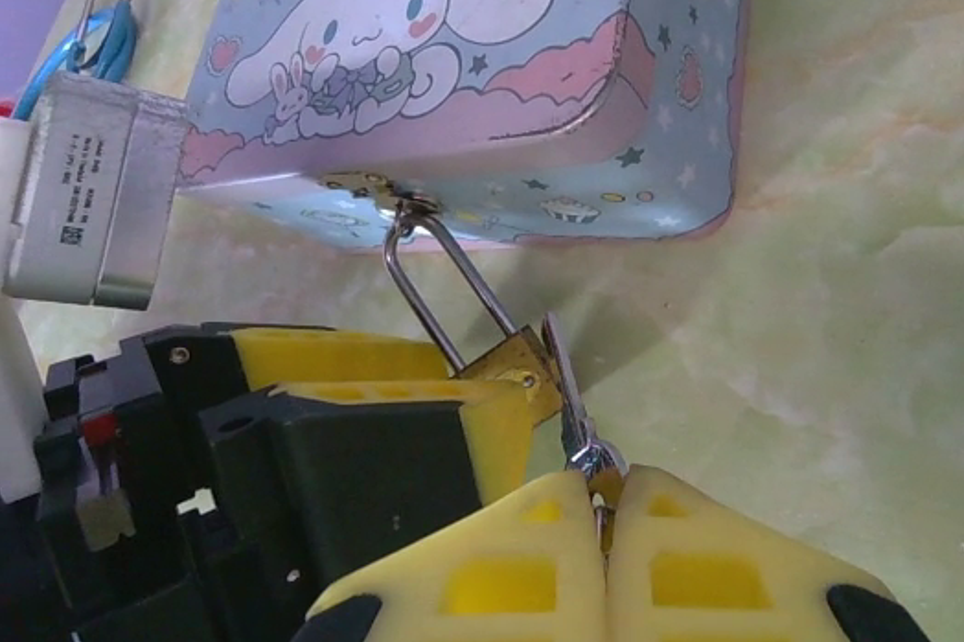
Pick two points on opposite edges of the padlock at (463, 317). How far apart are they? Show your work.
Real span ≈ 7.2 cm
Edges: (390, 229), (547, 418)
Span in the image = √((547 − 390)² + (418 − 229)²) = 246 px
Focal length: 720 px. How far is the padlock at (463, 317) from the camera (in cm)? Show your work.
Depth = focal length × real span ÷ span in the image = 720 × 7.2 ÷ 246 = 21.1 cm
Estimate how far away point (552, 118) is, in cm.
15.1
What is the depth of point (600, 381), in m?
0.210
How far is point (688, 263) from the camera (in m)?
0.208
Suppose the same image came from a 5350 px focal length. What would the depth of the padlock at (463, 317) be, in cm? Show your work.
Depth = focal length × real span ÷ span in the image = 5350 × 7.2 ÷ 246 = 156.6 cm
